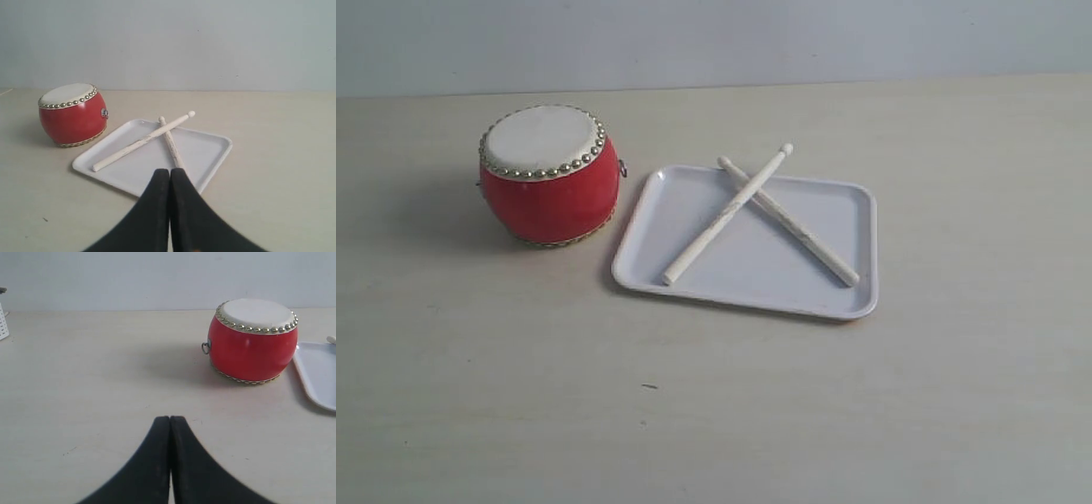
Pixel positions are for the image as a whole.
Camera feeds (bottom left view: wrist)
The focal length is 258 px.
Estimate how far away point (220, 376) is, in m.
0.435
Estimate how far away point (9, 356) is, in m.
0.477
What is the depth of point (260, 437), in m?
0.333
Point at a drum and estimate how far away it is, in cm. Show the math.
Position in the image: (252, 349)
Opposite edges: (211, 323), (292, 356)
Size in the image = √((292 − 211)² + (356 − 323)²) = 87 px
Actual size ≈ 13.3 cm
Distance from the camera = focal length × actual size / size in the image = 258 × 13.3 / 87 = 39.4 cm
